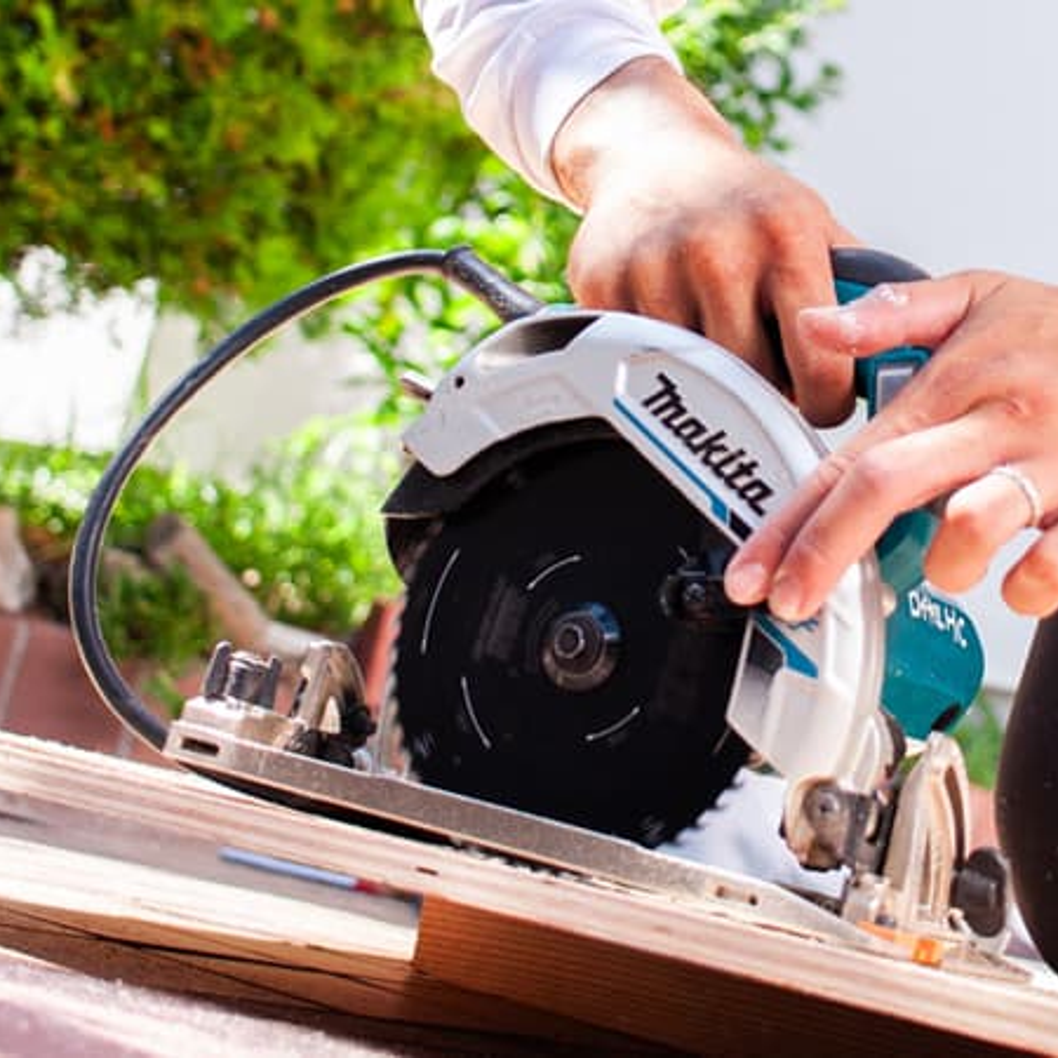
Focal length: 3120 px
(1) Depth estimate for the makita circular saw at (610, 631), please. Report lengths in m. Reply in plain English.
Solution: Roughly 1.32 meters from the viewpoint.
(2) Depth estimate for the white saw housing, please. Report lengths in m. Reply in plain English.
Solution: Roughly 1.29 meters from the viewpoint.
(3) Depth estimate for the black power cord, please. Report lengths in m. Reply in plain English.
Solution: Roughly 1.56 meters from the viewpoint.
